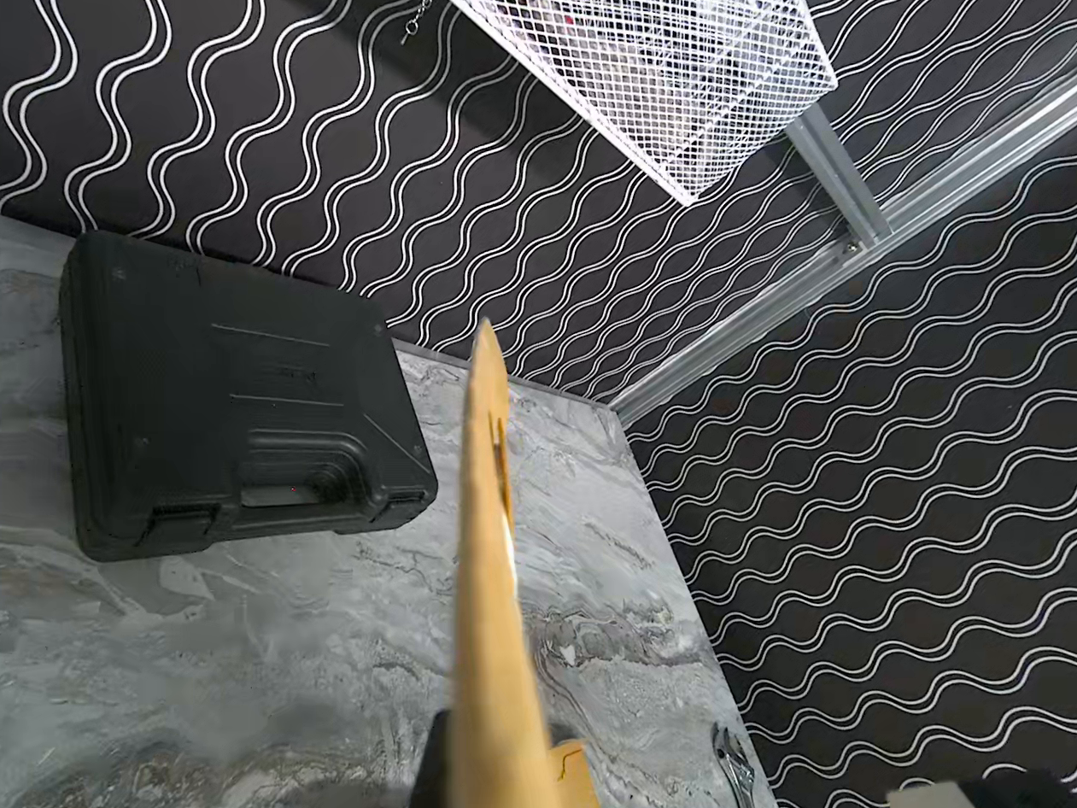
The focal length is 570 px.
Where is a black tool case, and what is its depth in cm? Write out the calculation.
Position in the image: (240, 411)
Edges: (66, 398), (400, 371)
Size in pixels = √((400 - 66)² + (398 - 371)²) = 335 px
Actual size ≈ 22.2 cm
Distance from the camera = focal length · actual size / size in pixels = 570 · 22.2 / 335 = 37.8 cm
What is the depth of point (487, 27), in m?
0.26
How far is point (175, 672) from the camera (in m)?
0.32
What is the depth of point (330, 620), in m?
0.40
